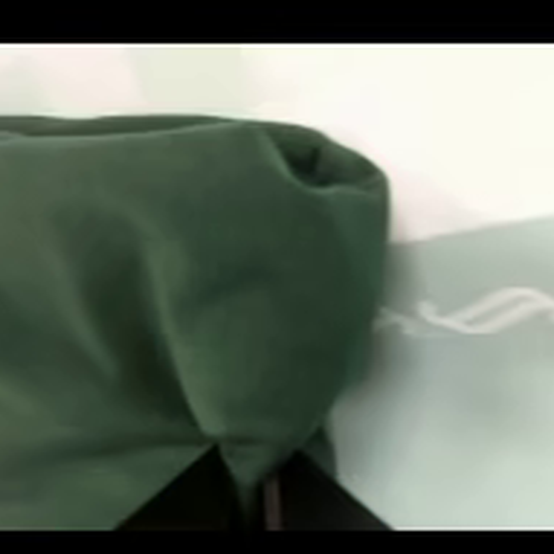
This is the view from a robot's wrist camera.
The distance between the camera and the point at [393, 126] comes out to 16.1 centimetres.
The camera is separated from the point at [433, 361] by 17.0 centimetres.
The distance from the point at [308, 143] to the point at [94, 73] is 8.0 centimetres.
